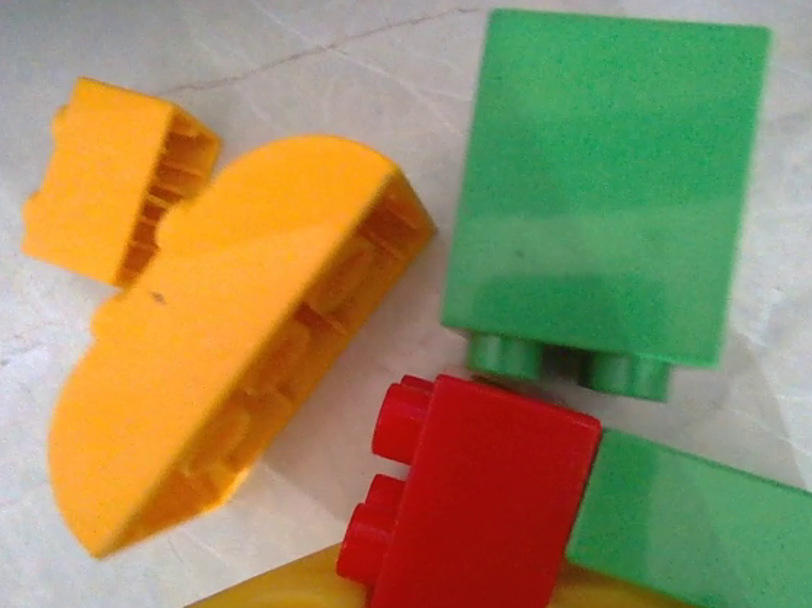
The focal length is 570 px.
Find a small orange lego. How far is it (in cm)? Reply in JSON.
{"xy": [112, 197], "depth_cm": 9.2}
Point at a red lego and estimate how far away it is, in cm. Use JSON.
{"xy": [476, 509], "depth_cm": 6.4}
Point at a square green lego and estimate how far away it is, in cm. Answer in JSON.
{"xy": [607, 191], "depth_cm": 6.4}
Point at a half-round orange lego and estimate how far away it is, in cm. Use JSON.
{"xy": [223, 378], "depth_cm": 7.1}
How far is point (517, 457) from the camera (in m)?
0.063
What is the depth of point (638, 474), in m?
0.064
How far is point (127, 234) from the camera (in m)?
0.091
